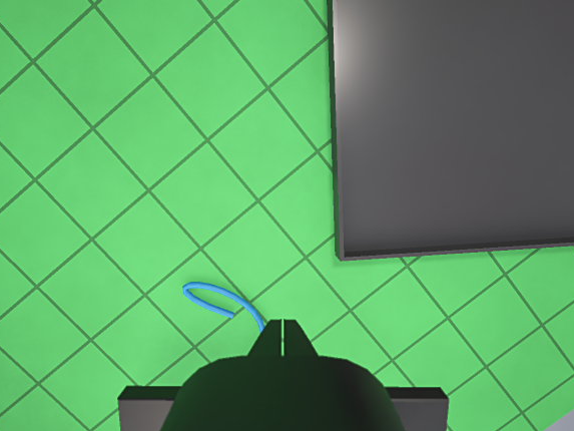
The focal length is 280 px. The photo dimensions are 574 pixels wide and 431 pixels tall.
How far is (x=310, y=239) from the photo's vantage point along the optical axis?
20.8cm

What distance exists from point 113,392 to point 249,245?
0.522 ft

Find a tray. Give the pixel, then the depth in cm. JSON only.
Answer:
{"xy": [465, 113], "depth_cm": 20.0}

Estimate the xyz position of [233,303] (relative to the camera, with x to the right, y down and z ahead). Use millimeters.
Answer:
(-40, 66, 212)

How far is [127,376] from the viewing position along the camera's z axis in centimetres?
21.5

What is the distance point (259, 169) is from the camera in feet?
0.655

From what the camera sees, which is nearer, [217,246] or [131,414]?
[131,414]

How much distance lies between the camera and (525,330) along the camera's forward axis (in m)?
0.228

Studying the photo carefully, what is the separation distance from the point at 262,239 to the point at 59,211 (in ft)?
0.478

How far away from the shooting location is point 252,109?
194mm

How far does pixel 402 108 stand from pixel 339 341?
17.9 cm

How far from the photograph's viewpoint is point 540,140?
0.673 feet

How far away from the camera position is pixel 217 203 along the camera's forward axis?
0.660ft

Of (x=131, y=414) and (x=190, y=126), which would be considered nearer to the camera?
(x=131, y=414)

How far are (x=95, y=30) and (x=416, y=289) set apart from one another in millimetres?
290

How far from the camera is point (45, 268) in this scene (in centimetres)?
20.0

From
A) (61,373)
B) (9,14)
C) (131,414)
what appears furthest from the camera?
(61,373)

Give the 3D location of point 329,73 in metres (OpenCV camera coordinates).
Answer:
(0.029, -0.098, 0.194)
